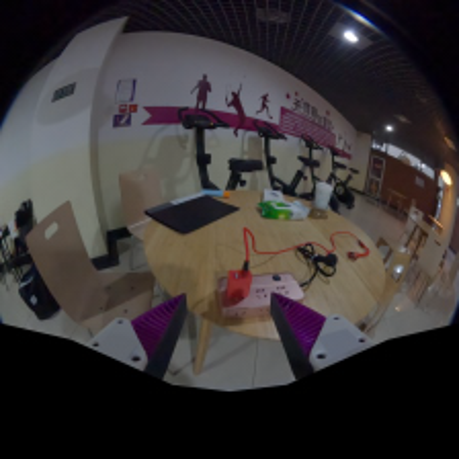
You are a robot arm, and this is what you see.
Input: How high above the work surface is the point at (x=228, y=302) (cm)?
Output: 3.0 centimetres
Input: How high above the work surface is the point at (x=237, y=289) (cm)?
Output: 5.3 centimetres
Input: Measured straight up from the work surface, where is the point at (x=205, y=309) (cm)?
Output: 0.0 centimetres
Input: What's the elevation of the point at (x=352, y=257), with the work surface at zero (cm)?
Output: 0.0 centimetres
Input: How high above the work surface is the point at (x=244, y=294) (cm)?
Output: 4.0 centimetres
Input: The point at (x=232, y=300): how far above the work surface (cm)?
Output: 3.1 centimetres
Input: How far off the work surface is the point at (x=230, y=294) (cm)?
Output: 4.1 centimetres
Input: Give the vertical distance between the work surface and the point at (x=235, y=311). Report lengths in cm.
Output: 2.3 centimetres
